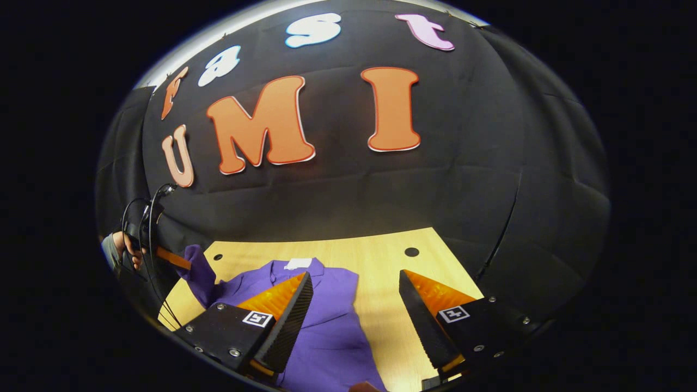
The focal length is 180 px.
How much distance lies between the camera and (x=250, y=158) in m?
0.47

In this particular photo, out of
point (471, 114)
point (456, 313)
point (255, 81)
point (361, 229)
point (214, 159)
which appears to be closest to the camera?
point (456, 313)

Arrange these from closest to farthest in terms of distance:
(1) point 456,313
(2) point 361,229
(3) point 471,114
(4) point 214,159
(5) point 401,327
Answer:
1. (1) point 456,313
2. (5) point 401,327
3. (3) point 471,114
4. (4) point 214,159
5. (2) point 361,229

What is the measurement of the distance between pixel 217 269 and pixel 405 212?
0.81 metres

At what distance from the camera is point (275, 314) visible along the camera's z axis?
0.08 meters

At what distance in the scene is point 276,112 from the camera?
402 millimetres

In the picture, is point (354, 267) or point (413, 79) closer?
point (413, 79)

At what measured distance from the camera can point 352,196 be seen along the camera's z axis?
1.911 ft

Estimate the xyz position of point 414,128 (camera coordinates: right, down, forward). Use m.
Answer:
(0.191, -0.244, 0.449)

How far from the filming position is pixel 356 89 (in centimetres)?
37.9

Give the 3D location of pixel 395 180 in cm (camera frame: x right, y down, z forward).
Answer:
(15.0, -7.8, 55.3)

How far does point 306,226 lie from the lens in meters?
0.66

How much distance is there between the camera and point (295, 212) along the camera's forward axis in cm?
61.4

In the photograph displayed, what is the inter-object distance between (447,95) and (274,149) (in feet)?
1.85

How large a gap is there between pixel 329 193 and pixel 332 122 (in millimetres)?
255

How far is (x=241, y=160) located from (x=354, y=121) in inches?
14.85

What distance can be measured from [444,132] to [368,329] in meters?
0.66

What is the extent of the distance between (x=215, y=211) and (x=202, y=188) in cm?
13.1

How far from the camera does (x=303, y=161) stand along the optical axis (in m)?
0.49

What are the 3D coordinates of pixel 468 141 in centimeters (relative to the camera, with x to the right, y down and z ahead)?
(40.7, -23.2, 46.6)

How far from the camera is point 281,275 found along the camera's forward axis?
0.51 metres

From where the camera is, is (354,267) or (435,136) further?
(354,267)

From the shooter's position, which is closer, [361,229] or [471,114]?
[471,114]
